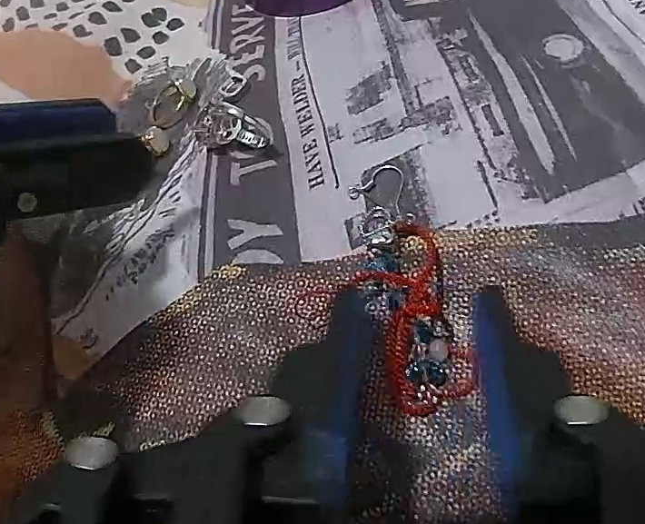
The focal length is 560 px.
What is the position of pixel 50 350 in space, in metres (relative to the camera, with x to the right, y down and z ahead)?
(-0.077, 0.027, 0.145)

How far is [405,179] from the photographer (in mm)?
147

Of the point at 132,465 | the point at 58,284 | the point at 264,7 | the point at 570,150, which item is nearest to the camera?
the point at 132,465

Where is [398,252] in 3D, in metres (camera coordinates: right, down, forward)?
(0.019, -0.002, 0.138)

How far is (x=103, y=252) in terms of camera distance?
0.16 meters

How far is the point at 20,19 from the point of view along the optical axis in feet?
0.78

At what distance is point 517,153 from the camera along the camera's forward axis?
138mm

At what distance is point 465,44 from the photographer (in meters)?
0.17

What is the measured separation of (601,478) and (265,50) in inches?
7.08

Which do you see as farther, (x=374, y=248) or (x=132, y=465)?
(x=374, y=248)

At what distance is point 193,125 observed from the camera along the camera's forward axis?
0.619 feet

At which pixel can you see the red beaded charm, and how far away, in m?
[421,339], 0.125 m

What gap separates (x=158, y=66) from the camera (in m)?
0.21

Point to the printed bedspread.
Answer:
(611,3)

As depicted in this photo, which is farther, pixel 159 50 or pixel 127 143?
pixel 159 50

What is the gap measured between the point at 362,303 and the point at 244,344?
1.32 inches

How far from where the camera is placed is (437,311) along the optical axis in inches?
4.99

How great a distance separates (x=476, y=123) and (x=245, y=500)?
11.7 centimetres
